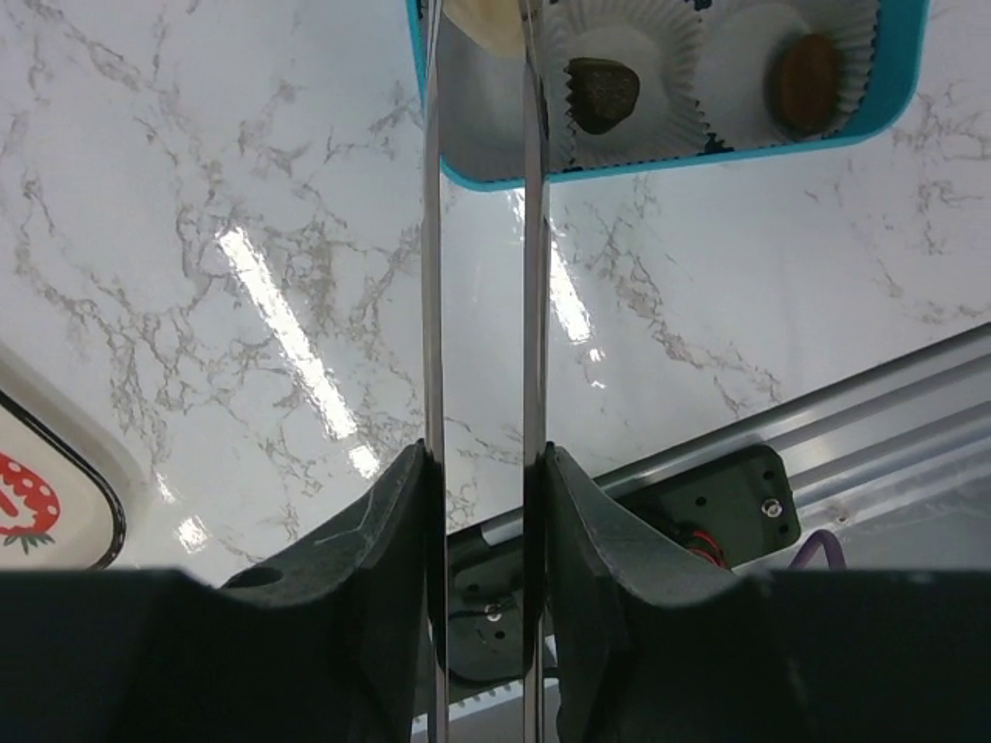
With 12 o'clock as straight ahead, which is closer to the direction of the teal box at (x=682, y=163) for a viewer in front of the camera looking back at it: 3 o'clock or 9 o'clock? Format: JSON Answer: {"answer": "9 o'clock"}
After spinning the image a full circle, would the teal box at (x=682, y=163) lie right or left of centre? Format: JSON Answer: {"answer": "right"}
